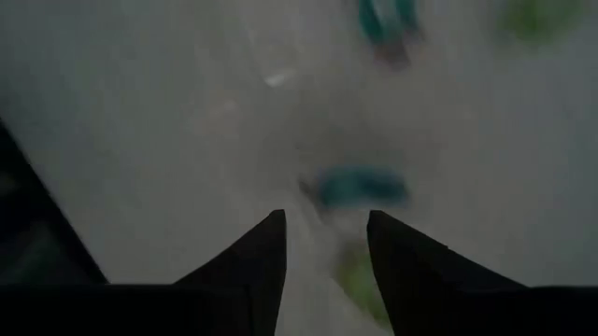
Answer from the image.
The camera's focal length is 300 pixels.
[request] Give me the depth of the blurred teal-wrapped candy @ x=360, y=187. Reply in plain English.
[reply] Approximately 157 millimeters.
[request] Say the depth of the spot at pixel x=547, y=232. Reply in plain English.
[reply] Close to 152 millimeters.
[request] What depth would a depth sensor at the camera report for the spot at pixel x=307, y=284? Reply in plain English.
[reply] About 173 millimeters from the camera.
